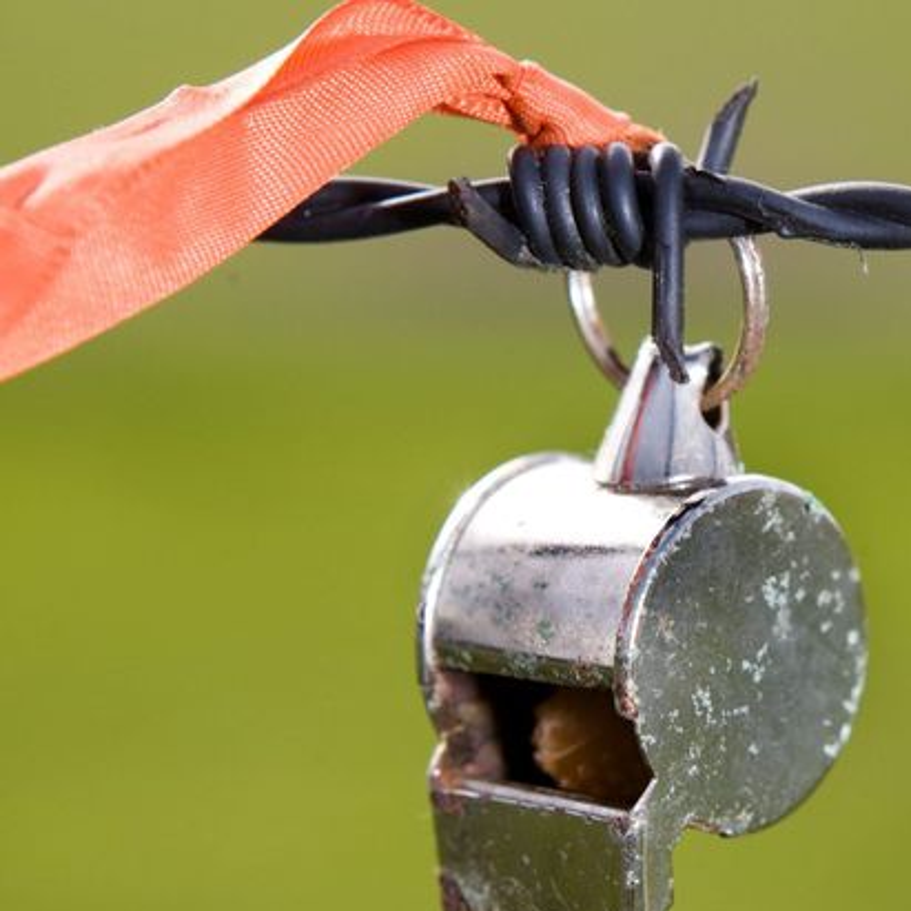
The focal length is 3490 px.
Q1. What's the z-distance of the metal key ring at pixel 743,344 from the camera?
a: 2.9 inches b: 8.5 inches c: 4.9 inches d: 14.6 inches
A1. b: 8.5 inches

Q2. Can you measure the metal key ring at pixel 743,344 to the metal whistle at pixel 619,734?
a: 1.1 inches b: 2.2 inches
A2. a: 1.1 inches

Q3. What's the 3D distance pixel 464,561 to pixel 553,754?
A3. 0.6 inches.

Q4. From the camera, how far is the metal whistle at pixel 619,734?
a: 24.3 inches b: 8.8 inches c: 14.6 inches
A4. b: 8.8 inches

Q5. what depth is pixel 553,754 at
a: 18.9 inches b: 8.8 inches
A5. b: 8.8 inches

